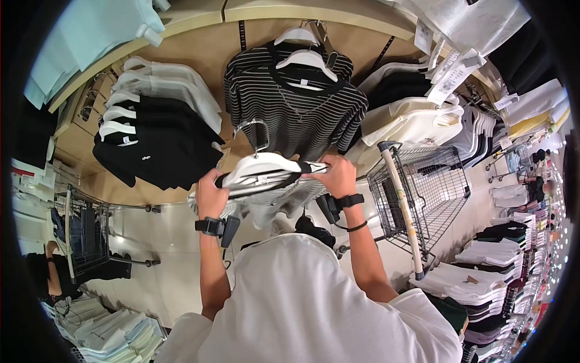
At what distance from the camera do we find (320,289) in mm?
257

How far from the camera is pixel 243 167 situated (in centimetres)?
33.4

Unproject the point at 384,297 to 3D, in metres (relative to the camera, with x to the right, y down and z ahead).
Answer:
(0.170, 0.229, 0.269)

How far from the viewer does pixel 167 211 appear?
3.989ft

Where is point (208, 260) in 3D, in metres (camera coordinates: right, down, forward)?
(-0.178, 0.172, 0.327)

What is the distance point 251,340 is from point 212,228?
0.744 feet

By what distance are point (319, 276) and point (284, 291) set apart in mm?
76

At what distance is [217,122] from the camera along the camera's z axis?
73.1 cm

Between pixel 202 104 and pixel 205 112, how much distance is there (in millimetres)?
39

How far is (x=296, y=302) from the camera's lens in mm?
229

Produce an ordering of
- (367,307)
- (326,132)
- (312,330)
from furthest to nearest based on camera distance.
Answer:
(326,132), (367,307), (312,330)

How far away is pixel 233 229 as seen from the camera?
0.375m

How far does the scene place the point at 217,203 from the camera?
0.347m

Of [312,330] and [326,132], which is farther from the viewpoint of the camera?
[326,132]

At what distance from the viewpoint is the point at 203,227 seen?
32.5 cm

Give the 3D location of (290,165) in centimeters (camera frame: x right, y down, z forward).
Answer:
(-0.8, -2.3, 37.4)

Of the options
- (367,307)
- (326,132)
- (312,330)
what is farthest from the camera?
(326,132)

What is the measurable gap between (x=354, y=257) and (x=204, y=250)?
33.0 cm

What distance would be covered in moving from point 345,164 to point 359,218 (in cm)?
12.2

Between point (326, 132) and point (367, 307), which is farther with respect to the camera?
point (326, 132)

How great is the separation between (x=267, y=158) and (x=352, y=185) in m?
0.197

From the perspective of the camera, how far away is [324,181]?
40.7 centimetres
